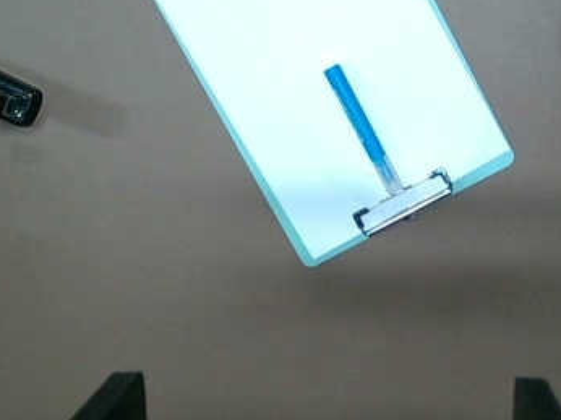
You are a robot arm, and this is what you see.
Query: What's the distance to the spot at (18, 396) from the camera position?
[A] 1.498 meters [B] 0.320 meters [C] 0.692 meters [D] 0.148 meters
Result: [C] 0.692 meters
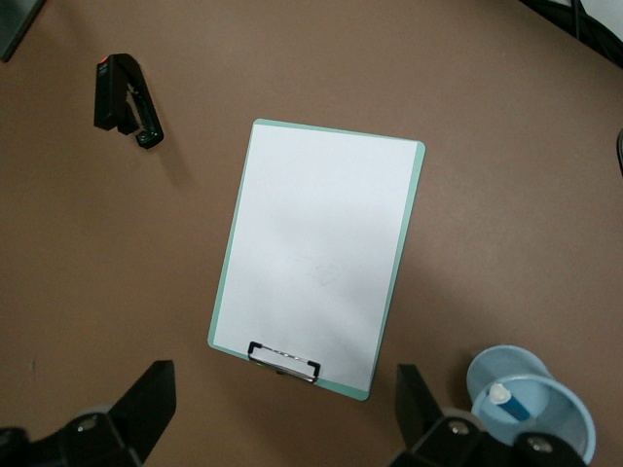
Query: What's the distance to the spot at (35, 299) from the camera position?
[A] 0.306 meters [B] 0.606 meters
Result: [B] 0.606 meters
